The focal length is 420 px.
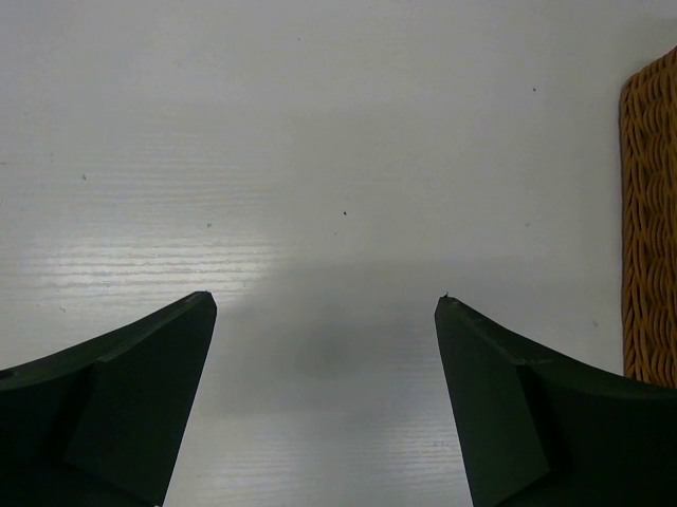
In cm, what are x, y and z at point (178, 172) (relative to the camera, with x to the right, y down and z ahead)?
(-9.8, -5.2, 25.4)

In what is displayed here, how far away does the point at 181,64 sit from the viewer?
0.259 m

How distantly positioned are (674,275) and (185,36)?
0.336m

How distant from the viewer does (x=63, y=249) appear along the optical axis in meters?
0.240

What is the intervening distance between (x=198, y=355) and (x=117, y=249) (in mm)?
141

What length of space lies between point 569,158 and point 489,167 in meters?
0.064

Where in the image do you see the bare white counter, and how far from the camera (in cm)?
(318, 127), 26.9 cm

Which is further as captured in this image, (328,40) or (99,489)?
(328,40)

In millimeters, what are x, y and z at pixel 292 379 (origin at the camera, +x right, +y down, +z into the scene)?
(-28, 75, 256)

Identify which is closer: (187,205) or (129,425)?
(129,425)

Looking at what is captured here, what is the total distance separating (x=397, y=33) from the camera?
28.3 cm

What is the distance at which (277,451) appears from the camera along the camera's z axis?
25.1 centimetres

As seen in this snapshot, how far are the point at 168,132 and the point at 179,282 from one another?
0.093 meters

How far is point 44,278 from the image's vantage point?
0.780ft

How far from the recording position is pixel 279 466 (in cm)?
25.1

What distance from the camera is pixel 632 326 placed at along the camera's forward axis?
28.6cm

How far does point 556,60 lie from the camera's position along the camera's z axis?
30.0 cm

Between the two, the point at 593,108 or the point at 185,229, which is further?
the point at 593,108
